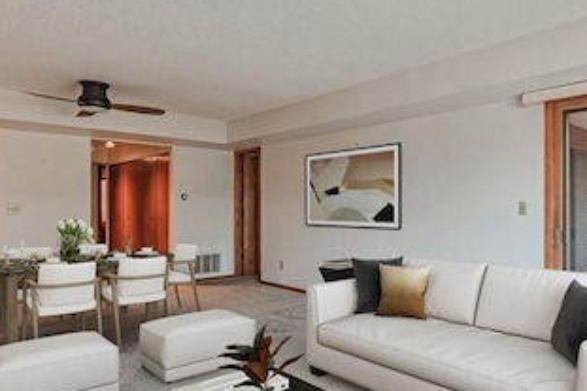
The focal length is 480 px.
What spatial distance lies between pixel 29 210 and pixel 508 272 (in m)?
6.55

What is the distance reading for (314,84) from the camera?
5376mm

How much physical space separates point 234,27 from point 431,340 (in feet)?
8.81

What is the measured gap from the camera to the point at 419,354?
2641mm

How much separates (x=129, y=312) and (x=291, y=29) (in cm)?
409

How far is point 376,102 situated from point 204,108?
2.82m

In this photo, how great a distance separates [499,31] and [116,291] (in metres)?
4.08

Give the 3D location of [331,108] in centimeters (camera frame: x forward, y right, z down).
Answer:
(578, 52, -103)

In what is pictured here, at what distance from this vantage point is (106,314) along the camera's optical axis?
20.3 feet

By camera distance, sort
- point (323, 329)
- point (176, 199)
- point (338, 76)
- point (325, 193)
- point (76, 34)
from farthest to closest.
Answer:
point (176, 199) → point (325, 193) → point (338, 76) → point (76, 34) → point (323, 329)

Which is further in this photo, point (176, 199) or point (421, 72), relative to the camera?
point (176, 199)

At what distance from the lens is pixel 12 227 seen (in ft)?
23.9

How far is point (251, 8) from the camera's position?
3448 millimetres

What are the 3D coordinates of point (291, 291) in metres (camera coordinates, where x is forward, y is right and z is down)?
(7.17, 0.07, 1.42)

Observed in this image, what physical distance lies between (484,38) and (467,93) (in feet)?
2.14

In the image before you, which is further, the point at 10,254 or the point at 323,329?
the point at 10,254

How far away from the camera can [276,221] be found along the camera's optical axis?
7.77 meters

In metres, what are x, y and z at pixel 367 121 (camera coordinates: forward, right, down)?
(5.71, 0.94, -0.88)

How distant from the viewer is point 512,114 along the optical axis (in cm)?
426

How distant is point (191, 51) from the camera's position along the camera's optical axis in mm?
4507

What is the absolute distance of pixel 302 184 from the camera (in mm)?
7178

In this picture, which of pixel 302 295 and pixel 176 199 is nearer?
pixel 302 295

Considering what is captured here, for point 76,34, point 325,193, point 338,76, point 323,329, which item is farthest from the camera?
point 325,193
